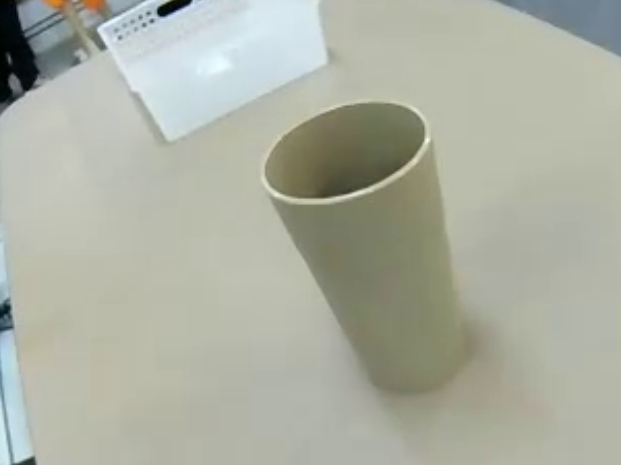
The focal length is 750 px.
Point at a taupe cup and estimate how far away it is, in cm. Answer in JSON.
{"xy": [369, 226], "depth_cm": 34.6}
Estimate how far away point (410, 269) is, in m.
0.377
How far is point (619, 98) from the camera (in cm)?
61.4
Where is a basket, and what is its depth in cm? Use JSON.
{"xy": [245, 46], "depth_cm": 70.5}
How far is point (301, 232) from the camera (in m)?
0.353
